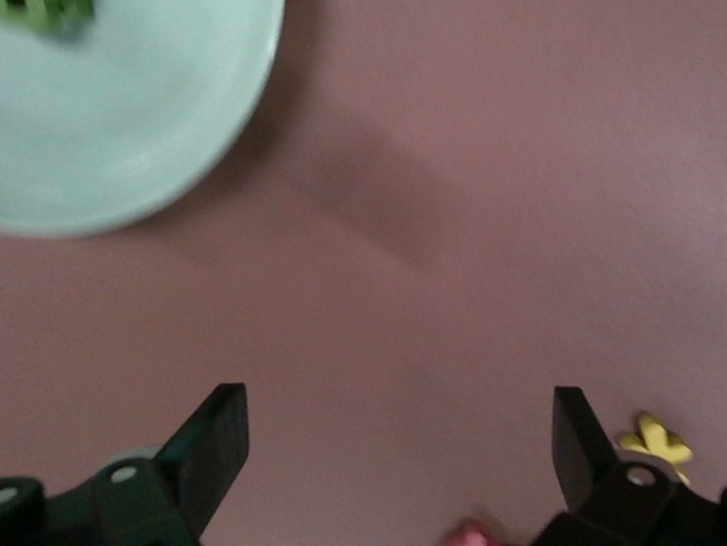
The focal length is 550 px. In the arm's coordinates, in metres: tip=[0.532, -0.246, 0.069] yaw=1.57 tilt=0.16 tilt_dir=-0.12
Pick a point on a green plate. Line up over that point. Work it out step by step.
Green plate: at (104, 121)
Where the gripper would land: (413, 312)
Gap right in the picture ≈ -0.118 m
Gap up in the picture ≈ 0.086 m
Picture right, in the arm's axes = (cos(yaw), sin(yaw)) = (cos(1.57), sin(1.57)) = (0.001, 1.000)
Picture up, in the arm's axes = (-sin(yaw), cos(yaw)) = (-1.000, 0.001)
Move = gap right × picture right + gap up × picture up = -0.118 × (0.001, 1.000) + 0.086 × (-1.000, 0.001) = (-0.086, -0.118) m
New position = tip + move = (0.532, -0.246) + (-0.086, -0.118) = (0.446, -0.364) m
Distance to move = √((-0.086)² + (-0.118)²) = 0.146 m
Lined up already (within 0.02 m)? 0.146 ≥ 0.02, so no
